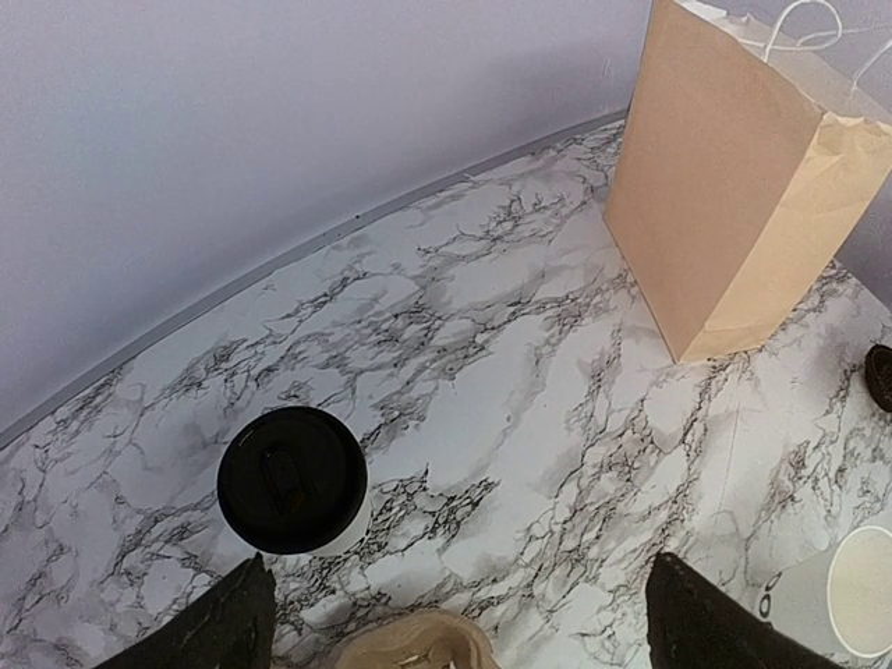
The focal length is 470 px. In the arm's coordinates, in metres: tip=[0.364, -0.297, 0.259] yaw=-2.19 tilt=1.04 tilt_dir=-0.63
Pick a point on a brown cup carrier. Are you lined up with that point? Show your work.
Brown cup carrier: pixel (428, 640)
Going straight down, the gripper lands at: (459, 616)
Error right in the image ≈ -0.021 m
Error up in the image ≈ -0.016 m
Image right, in the arm's axes = (cos(yaw), sin(yaw)) = (cos(-2.19), sin(-2.19)) = (-0.580, -0.814)
Image up, in the arm's axes = (-sin(yaw), cos(yaw)) = (0.814, -0.580)
Move = error right · image right + error up · image up = -0.021 · (-0.580, -0.814) + (-0.016) · (0.814, -0.580) = (-0.001, 0.026) m
New position = tip + move = (0.364, -0.297) + (-0.001, 0.026) = (0.363, -0.271) m
Distance to move = √((-0.001)² + 0.026²) = 0.026 m
Lined up (within 0.02 m)? 0.026 ≥ 0.02, so no
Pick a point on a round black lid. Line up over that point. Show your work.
Round black lid: pixel (293, 477)
Going straight down, the gripper lands at: (459, 616)
Error right in the image ≈ -0.089 m
Error up in the image ≈ 0.068 m
Image right, in the arm's axes = (cos(yaw), sin(yaw)) = (cos(-2.19), sin(-2.19)) = (-0.580, -0.814)
Image up, in the arm's axes = (-sin(yaw), cos(yaw)) = (0.814, -0.580)
Move = error right · image right + error up · image up = -0.089 · (-0.580, -0.814) + 0.068 · (0.814, -0.580) = (0.107, 0.033) m
New position = tip + move = (0.364, -0.297) + (0.107, 0.033) = (0.471, -0.264) m
Distance to move = √(0.107² + 0.033²) = 0.112 m
Already lined up (within 0.02 m)? 0.112 ≥ 0.02, so no
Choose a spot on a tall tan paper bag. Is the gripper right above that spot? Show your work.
Tall tan paper bag: pixel (754, 163)
Going straight down, the gripper lands at: (459, 616)
Error right in the image ≈ 0.207 m
Error up in the image ≈ 0.240 m
Image right, in the arm's axes = (cos(yaw), sin(yaw)) = (cos(-2.19), sin(-2.19)) = (-0.580, -0.814)
Image up, in the arm's axes = (-sin(yaw), cos(yaw)) = (0.814, -0.580)
Move = error right · image right + error up · image up = 0.207 · (-0.580, -0.814) + 0.240 · (0.814, -0.580) = (0.075, -0.308) m
New position = tip + move = (0.364, -0.297) + (0.075, -0.308) = (0.439, -0.605) m
Distance to move = √(0.075² + (-0.308)²) = 0.317 m
Lined up (within 0.02 m)? 0.317 ≥ 0.02, so no
